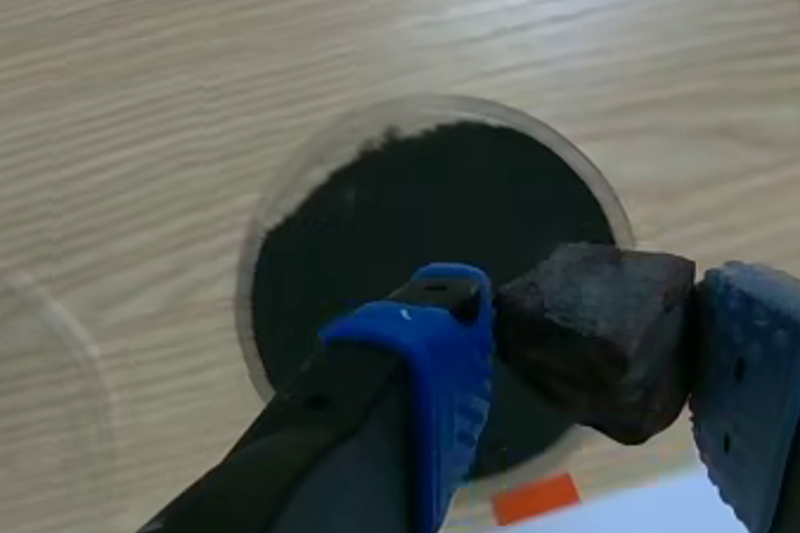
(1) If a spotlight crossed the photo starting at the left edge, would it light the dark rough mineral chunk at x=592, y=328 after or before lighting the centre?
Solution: After.
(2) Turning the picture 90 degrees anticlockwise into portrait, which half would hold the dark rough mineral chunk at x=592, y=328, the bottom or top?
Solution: Top.
